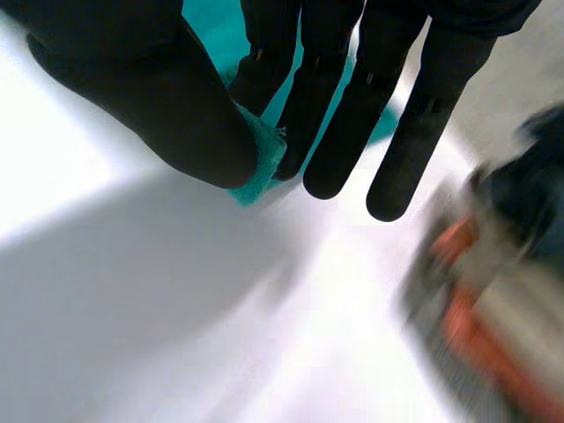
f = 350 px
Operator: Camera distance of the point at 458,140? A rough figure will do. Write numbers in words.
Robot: five hundred ninety-four millimetres
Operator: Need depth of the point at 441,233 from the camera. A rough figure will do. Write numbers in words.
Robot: three hundred fifty-six millimetres
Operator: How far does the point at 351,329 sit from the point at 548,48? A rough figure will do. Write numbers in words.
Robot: five hundred twenty-three millimetres
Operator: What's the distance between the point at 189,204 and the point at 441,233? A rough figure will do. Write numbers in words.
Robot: two hundred sixty-nine millimetres
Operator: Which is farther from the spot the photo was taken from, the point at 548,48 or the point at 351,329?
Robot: the point at 548,48
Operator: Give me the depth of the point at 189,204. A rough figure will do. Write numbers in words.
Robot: two hundred one millimetres
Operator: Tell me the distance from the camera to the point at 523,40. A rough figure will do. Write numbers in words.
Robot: four hundred ninety-nine millimetres
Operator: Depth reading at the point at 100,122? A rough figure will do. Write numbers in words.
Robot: one hundred ninety-six millimetres
